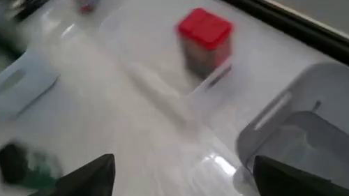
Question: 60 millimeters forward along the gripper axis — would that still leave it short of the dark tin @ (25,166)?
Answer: Yes.

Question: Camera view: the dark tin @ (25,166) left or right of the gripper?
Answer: Left.

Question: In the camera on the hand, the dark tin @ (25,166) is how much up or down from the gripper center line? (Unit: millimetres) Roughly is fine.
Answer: Down by 84 millimeters.

